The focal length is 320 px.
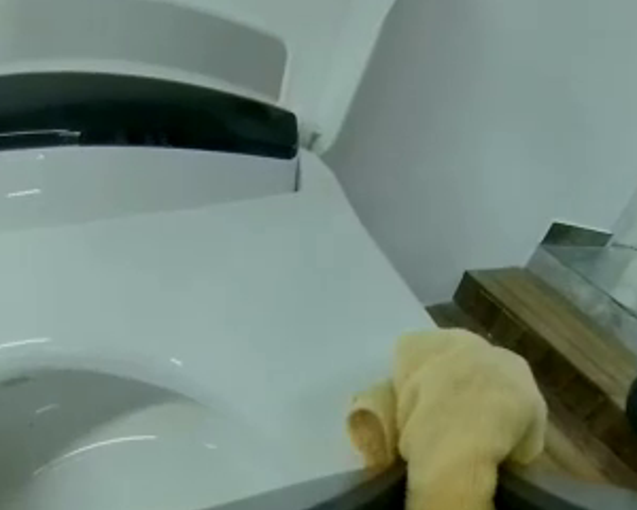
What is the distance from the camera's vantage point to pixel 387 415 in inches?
3.90

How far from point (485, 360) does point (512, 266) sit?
102.0cm

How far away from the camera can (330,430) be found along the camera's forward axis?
0.116m

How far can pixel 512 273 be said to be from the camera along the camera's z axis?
0.886m

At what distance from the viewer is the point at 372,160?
0.539 metres

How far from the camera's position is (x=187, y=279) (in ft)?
0.528

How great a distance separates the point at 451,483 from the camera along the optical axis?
0.218ft

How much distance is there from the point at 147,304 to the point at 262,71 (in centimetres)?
20.7

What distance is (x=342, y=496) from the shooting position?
7.0 centimetres

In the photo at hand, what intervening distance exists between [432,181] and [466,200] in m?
0.130

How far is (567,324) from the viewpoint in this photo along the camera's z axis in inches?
26.56

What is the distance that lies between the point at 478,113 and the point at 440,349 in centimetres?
60.4

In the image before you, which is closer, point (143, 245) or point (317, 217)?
point (143, 245)

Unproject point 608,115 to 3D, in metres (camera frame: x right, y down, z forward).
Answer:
(0.834, -0.481, 0.694)

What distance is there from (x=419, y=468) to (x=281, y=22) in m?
0.310

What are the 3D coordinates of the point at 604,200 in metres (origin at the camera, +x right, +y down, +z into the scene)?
(1.150, -0.279, 0.986)

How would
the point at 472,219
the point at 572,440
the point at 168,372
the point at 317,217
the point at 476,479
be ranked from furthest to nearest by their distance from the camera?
the point at 472,219, the point at 572,440, the point at 317,217, the point at 168,372, the point at 476,479

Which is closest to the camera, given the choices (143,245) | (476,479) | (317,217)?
(476,479)

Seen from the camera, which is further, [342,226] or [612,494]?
[342,226]

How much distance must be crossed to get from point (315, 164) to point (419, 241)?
1.651ft

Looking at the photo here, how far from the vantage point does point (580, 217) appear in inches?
38.08

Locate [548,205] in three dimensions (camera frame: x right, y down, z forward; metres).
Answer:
(0.696, -0.183, 0.826)

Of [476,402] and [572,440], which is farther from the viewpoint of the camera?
[572,440]
